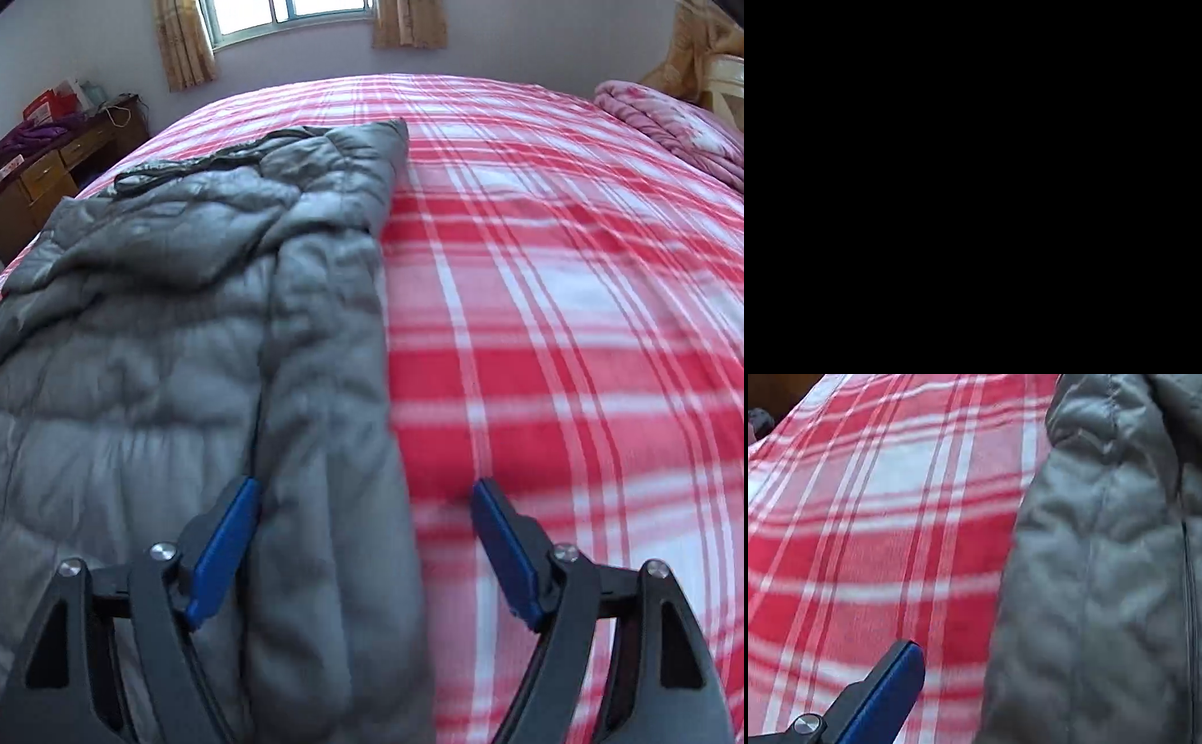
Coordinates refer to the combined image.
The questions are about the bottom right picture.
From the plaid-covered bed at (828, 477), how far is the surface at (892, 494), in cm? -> 7.0 centimeters
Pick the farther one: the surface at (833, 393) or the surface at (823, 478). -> the surface at (833, 393)
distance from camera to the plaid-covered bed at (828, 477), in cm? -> 25.5 centimeters
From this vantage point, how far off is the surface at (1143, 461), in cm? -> 13.4 centimeters
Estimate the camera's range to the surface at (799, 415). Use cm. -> 35.3 centimeters
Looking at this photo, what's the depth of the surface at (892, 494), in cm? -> 21.9 centimeters
